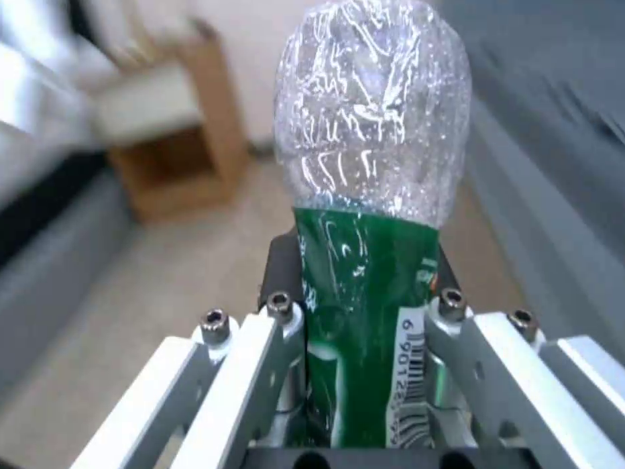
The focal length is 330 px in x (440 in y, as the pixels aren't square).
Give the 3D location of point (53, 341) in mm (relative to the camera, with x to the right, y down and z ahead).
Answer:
(-727, 226, 929)

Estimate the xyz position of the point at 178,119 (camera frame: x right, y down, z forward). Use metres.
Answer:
(-0.455, -0.294, 1.120)

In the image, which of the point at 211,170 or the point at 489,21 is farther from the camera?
the point at 211,170

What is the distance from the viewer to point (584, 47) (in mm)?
566

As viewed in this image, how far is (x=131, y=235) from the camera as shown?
1.264 metres

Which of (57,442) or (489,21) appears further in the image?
(489,21)

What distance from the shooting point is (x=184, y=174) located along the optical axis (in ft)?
4.624

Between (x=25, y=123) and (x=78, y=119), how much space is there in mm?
210

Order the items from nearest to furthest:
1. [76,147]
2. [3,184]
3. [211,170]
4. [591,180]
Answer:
[591,180] < [3,184] < [76,147] < [211,170]

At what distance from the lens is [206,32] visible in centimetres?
123.9

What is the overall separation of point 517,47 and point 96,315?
120.9cm

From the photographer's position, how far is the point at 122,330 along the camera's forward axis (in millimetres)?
911

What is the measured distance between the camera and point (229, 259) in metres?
1.017

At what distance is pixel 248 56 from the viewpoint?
132.5cm

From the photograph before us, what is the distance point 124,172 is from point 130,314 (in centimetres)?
48.4

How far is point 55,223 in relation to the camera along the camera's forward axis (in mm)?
1004

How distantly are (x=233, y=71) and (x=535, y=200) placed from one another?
3.873 feet
